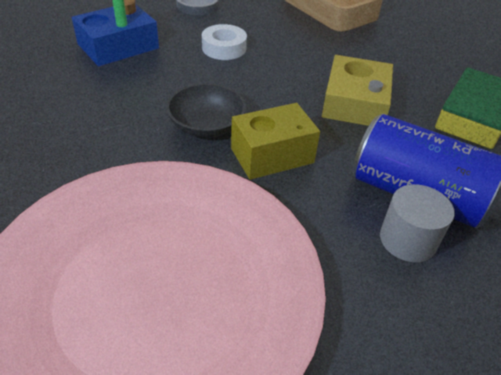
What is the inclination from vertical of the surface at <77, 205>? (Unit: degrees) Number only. 68
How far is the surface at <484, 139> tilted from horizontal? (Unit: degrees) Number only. 90
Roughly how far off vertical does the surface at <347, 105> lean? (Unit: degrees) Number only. 0
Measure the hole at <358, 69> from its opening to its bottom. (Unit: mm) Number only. 17
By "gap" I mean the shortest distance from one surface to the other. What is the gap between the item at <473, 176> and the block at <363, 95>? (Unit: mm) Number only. 47
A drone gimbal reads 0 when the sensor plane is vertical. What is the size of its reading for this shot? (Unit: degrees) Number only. 45
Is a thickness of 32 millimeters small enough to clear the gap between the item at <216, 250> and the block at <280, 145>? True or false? false
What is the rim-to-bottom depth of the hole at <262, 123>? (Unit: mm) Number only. 7
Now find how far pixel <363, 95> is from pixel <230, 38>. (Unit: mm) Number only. 219
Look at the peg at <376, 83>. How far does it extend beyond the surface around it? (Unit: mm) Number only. 6
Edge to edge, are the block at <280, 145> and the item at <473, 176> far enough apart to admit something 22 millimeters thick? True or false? true
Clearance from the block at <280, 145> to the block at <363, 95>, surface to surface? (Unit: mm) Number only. 47
